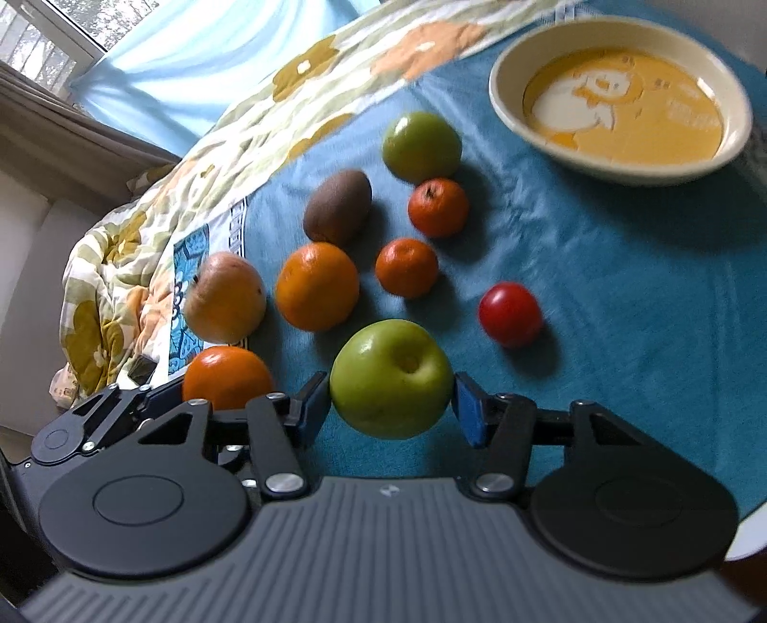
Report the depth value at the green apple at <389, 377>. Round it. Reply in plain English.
Somewhere near 5 in.
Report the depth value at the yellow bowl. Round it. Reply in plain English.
Somewhere near 9 in.
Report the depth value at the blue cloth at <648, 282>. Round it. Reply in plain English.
Somewhere near 6 in.
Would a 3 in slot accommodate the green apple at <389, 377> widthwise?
yes
